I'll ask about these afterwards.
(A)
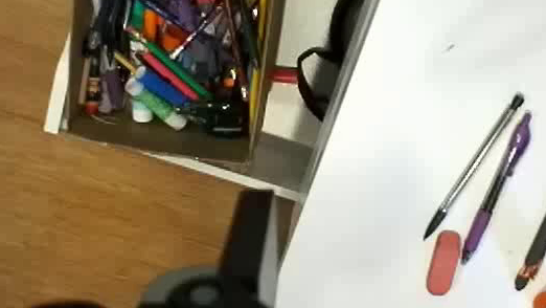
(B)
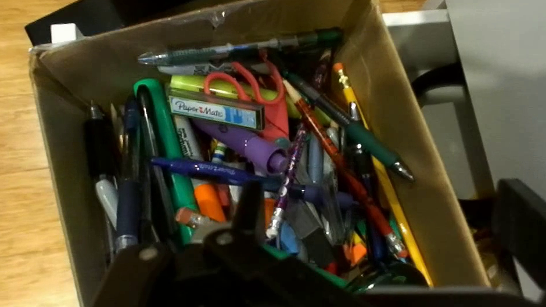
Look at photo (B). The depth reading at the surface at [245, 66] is 12 inches.
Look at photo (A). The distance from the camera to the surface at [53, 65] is 56 inches.
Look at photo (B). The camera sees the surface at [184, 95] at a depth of 11 inches.
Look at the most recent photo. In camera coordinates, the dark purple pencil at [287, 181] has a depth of 11 inches.
